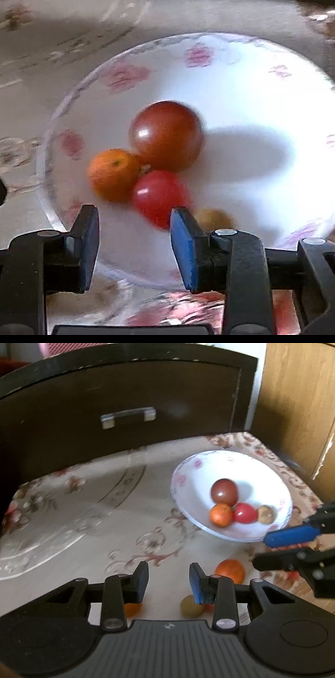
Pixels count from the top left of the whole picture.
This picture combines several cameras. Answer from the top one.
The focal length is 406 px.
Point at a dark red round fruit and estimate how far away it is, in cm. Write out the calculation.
Pixel: (166, 134)
Edge pixels: (129, 130), (203, 142)
Span in pixels = √((203 − 129)² + (142 − 130)²) = 75 px
True span ≈ 4.3 cm
Distance from the camera = focal length × true span / span in pixels = 406 × 4.3 / 75 = 23.3 cm
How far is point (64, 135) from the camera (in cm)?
25.2
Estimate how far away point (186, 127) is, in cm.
22.3
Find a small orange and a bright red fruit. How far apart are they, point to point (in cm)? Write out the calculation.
Small orange: at (115, 173), depth ≈ 22.3 cm
Bright red fruit: at (161, 197), depth ≈ 20.7 cm
Gap across the image ≈ 2.7 cm
Depth gap = 22.3 − 20.7 = 1.6 cm
Straight-line distance = √(gap across the image² + depth gap²) = √(2.7² + 1.6²) = 3.1 cm
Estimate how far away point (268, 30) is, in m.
0.315
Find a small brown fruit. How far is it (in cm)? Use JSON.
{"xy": [213, 216], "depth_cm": 19.0}
